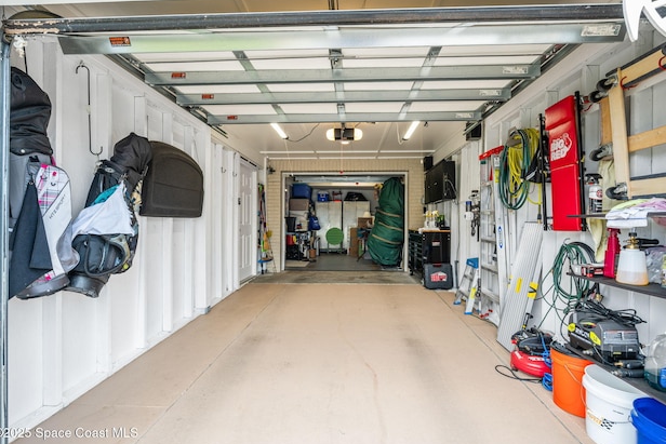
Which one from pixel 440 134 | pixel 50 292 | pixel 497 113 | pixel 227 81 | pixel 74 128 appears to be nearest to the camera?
pixel 50 292

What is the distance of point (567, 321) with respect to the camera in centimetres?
266

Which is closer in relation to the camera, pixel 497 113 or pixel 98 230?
pixel 98 230

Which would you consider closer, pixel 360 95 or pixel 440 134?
pixel 360 95

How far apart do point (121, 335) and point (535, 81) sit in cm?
444

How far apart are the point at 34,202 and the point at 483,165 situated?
4.25 metres

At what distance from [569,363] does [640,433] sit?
1.78 feet

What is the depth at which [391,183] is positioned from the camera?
804 cm

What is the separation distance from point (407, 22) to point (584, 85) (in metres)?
1.88

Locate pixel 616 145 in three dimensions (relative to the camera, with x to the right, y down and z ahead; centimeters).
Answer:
(178, -48, 199)

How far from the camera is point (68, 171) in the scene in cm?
228

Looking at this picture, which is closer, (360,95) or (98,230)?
(98,230)

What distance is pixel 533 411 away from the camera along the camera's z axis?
209 cm

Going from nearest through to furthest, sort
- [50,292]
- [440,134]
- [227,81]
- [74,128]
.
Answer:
[50,292]
[74,128]
[227,81]
[440,134]

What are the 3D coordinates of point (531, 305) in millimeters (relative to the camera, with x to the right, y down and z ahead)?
(1857, 779, 2979)

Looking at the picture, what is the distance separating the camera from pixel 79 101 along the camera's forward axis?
7.83 ft

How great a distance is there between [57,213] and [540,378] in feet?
11.5

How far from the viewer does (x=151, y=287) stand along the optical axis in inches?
130

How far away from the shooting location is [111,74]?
2620 mm

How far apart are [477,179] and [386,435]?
387cm

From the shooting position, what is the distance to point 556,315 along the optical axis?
2817mm

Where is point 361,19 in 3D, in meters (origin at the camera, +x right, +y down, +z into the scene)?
(0.13, -0.91, 1.45)

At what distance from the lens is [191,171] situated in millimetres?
3605
